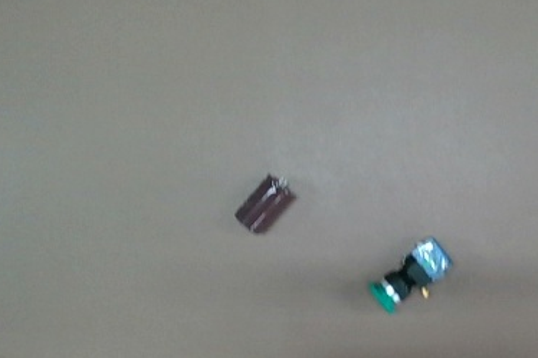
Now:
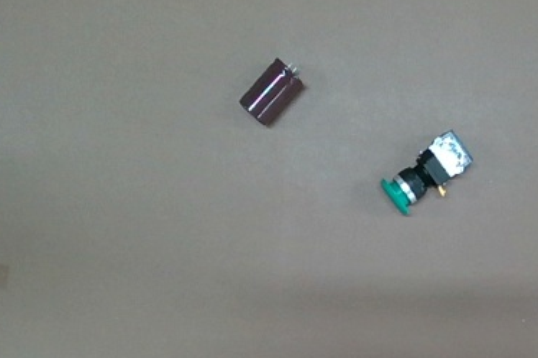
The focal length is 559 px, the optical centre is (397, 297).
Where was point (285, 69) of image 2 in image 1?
[276, 184]
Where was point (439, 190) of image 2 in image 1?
[422, 291]
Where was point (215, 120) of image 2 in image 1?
[211, 229]
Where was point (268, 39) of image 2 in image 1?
[260, 155]
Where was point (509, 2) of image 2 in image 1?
[483, 117]
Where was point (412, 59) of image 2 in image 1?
[394, 170]
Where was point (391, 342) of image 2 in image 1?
out of view
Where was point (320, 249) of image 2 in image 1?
[312, 345]
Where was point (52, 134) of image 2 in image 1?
[60, 245]
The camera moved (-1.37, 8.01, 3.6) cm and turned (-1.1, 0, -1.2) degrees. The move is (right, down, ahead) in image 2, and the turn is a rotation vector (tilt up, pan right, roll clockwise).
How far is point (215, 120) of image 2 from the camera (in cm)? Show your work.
Match in image 1: (211, 229)
Lens distortion: small
Without the rotation = (211, 229) rotated by (1.1, 0, 1.2) degrees = (212, 214)
Disparity in y = 214 − 120 = 94 px
Pixels from centre = 214 − 297 = -83 px
Depth = (focal length × move down − pixels from centre × move ahead) ÷ disparity = (559 × 8.01 − (-83) × 3.6) ÷ 94 = (4477.59 − (-298.8)) ÷ 94 = 4776.39 ÷ 94 = 50.8 cm
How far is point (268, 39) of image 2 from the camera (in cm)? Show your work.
Match in image 1: (260, 155)
Lens distortion: small
Without the rotation = (260, 155) rotated by (1.1, 0, 1.2) degrees = (262, 141)
Disparity in y = 141 − 39 = 102 px
Pixels from centre = 141 − 297 = -156 px
Depth = (focal length × move down − pixels from centre × move ahead) ÷ disparity = (559 × 8.01 − (-156) × 3.6) ÷ 102 = (4477.59 − (-561.6)) ÷ 102 = 5039.19 ÷ 102 = 49.4 cm
